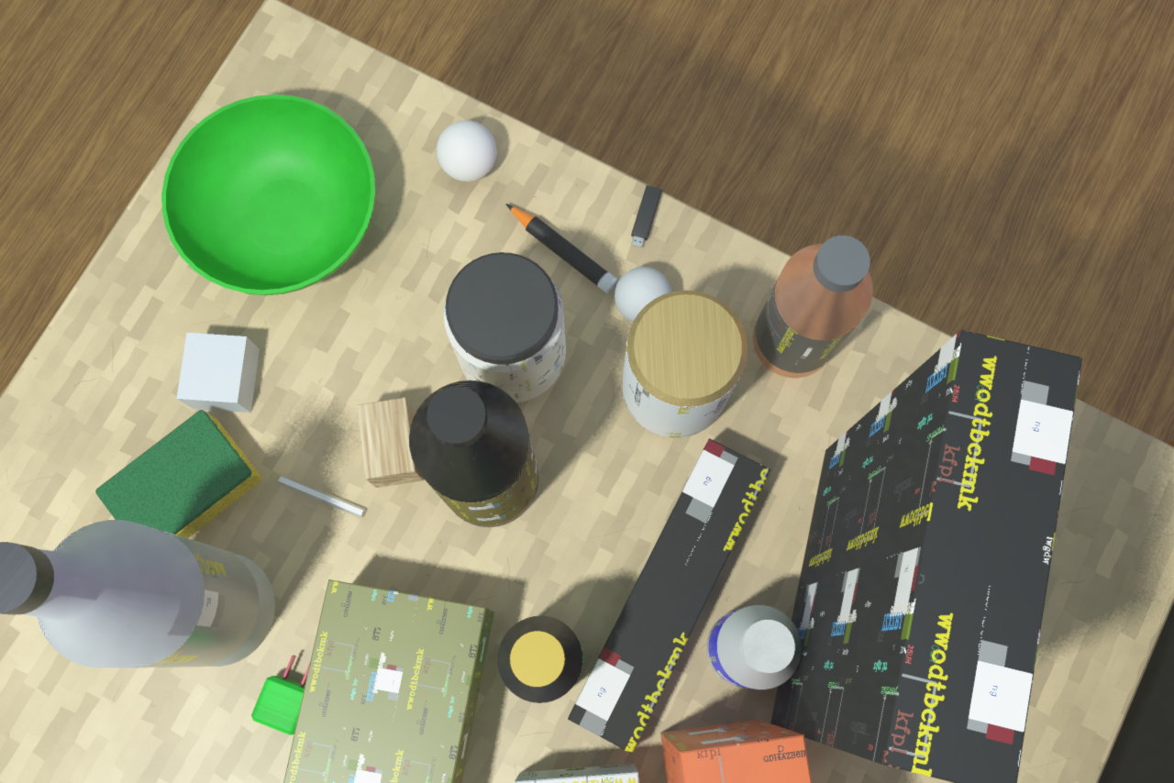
3D distance between the jar near (506, 325) and pixel (58, 206) (centimeters) = 133
3D distance between the ball near (466, 150) and the bottle near (475, 452) (centimeters) = 28
3D distance between pixel (798, 170) and pixel (492, 146) (centimeters) = 106
3D distance between pixel (1032, 743) and pixel (439, 674) (centimeters) = 39
3D distance between pixel (530, 284) and pixel (440, 170) (centimeters) = 19
depth reading for pixel (1032, 743) (centimeters) = 77
depth to the bottle near (475, 452) (centimeters) = 63
depth to pixel (439, 674) (centimeters) = 71
